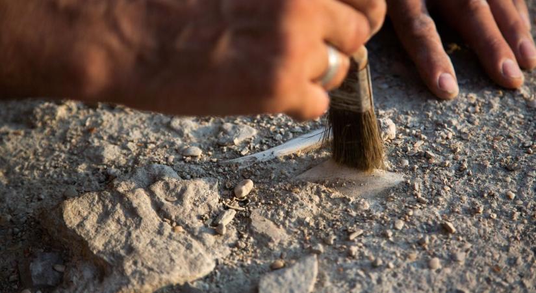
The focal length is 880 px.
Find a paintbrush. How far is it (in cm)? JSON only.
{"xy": [355, 120], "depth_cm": 48.8}
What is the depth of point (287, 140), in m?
0.55
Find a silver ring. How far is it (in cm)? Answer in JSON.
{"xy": [331, 66], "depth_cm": 40.7}
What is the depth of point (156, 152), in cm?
54.3
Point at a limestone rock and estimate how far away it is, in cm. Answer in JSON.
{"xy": [235, 133], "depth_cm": 55.2}
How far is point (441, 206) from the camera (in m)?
0.48
